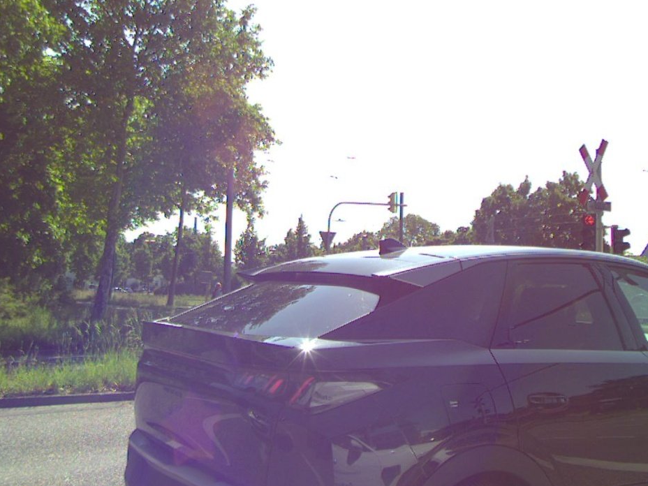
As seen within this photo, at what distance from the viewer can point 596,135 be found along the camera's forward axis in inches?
582

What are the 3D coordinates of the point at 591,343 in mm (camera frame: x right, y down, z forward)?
(1165, 429, 3162)

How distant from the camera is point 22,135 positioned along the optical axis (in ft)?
75.3

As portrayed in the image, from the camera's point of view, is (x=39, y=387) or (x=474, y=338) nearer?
(x=474, y=338)

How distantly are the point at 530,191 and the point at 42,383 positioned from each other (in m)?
63.2

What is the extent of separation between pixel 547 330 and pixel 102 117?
1763cm

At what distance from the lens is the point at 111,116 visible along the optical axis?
19347mm

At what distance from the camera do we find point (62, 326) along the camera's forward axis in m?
16.6

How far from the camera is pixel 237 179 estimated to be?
38440 mm

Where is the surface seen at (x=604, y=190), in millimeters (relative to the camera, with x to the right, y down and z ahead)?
(5646, -1001, 14797)

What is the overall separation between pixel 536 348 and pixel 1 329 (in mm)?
14508

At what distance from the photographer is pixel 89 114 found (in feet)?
61.5

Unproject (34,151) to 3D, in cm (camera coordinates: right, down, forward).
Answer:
(-1149, -351, 2629)

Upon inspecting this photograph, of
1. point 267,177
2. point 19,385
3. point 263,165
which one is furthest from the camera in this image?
point 267,177

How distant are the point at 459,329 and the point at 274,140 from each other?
23.6 m

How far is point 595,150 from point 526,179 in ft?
175

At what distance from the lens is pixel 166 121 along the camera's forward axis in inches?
836

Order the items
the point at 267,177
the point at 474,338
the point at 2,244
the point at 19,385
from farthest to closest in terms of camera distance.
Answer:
the point at 267,177, the point at 2,244, the point at 19,385, the point at 474,338

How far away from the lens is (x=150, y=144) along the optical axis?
67.5 feet

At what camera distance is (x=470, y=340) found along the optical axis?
3774 millimetres

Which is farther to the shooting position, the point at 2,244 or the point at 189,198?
the point at 189,198

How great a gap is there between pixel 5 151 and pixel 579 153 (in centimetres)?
2118

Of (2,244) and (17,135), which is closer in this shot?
(17,135)
